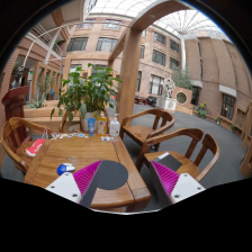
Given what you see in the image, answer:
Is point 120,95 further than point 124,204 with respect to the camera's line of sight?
Yes

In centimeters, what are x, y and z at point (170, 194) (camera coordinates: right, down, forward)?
(4.0, 6.3, 6.5)

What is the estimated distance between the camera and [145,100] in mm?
7170

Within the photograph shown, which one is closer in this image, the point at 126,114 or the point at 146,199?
the point at 146,199

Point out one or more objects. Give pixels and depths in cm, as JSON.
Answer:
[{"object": "potted plant", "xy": [84, 96], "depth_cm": 109.2}, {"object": "wooden table", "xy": [79, 152], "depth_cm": 58.7}, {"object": "dark grey round mat", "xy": [109, 183], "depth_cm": 40.2}]

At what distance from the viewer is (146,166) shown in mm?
881

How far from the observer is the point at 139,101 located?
6.992 meters

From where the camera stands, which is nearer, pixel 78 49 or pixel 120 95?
pixel 120 95

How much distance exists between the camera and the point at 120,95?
1912mm

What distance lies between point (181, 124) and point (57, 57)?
8980mm

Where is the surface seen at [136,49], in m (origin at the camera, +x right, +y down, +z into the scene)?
(0.212, -1.544, 1.518)

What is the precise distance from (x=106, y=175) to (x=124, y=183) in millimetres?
98

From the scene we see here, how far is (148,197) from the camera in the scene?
348mm

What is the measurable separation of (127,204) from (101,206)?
111 millimetres

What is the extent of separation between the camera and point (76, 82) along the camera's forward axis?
40.33 inches

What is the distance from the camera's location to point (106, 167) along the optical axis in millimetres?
509

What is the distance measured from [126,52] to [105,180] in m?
2.042

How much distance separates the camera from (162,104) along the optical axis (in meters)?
5.653
